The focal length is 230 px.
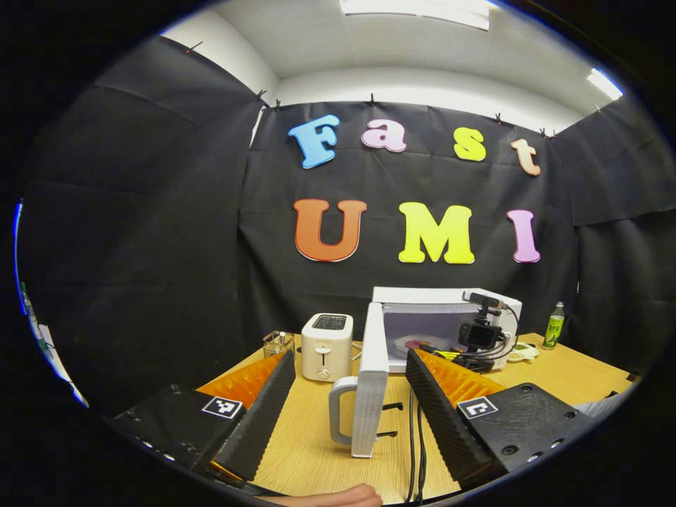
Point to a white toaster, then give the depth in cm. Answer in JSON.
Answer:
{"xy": [327, 346], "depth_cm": 46.9}

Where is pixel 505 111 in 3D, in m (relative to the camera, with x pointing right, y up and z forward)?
(1.118, 1.140, 0.913)

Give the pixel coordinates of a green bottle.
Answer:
(553, 324)

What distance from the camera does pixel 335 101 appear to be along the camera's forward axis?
1.026 meters

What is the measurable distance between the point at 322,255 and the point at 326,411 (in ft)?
2.211

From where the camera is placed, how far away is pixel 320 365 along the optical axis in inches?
18.33

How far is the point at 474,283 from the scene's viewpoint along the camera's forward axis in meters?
0.829

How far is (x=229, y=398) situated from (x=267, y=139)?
1189mm

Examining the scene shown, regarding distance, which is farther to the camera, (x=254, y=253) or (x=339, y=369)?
(x=254, y=253)

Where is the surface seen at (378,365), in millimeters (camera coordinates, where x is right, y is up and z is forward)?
(38, -126, 195)

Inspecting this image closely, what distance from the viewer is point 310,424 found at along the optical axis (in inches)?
11.74

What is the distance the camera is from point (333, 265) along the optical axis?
0.914 meters

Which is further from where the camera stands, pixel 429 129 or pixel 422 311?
pixel 429 129

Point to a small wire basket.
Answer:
(278, 343)

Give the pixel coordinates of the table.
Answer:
[305,451]

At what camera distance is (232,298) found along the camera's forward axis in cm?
85.1

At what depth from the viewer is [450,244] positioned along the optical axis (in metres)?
0.873

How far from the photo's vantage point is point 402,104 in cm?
95.5

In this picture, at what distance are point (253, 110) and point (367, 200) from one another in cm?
82.1

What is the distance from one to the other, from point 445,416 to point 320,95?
1538 millimetres

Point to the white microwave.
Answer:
[444,298]

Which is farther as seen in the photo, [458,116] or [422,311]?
[458,116]
